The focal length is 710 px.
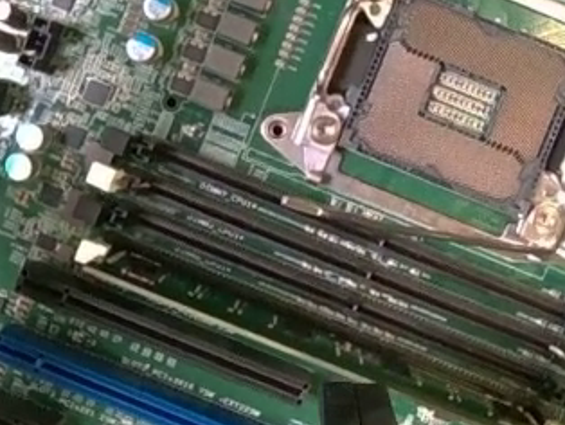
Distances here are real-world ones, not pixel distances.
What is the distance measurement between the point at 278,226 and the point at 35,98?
0.082 meters

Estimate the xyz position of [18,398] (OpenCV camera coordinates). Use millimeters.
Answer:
(-79, 55, 220)

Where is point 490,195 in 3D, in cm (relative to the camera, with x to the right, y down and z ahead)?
(6.1, -0.5, 20.7)

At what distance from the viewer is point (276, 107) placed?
0.683ft

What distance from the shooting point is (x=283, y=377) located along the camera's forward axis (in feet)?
0.683

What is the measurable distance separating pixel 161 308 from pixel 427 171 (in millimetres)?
89

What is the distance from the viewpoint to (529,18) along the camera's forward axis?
0.665 ft

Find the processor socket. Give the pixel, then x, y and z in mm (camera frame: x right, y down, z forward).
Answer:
[474,90], at (57, -36, 205)

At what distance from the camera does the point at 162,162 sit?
0.208 metres

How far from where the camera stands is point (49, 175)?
213 millimetres

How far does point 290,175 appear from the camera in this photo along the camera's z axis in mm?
211

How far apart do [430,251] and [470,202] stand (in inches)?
0.73

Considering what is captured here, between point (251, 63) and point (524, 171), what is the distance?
8.6 cm

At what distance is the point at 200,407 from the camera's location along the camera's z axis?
0.703 feet

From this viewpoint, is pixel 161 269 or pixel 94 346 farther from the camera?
pixel 94 346

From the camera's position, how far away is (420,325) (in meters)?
0.210
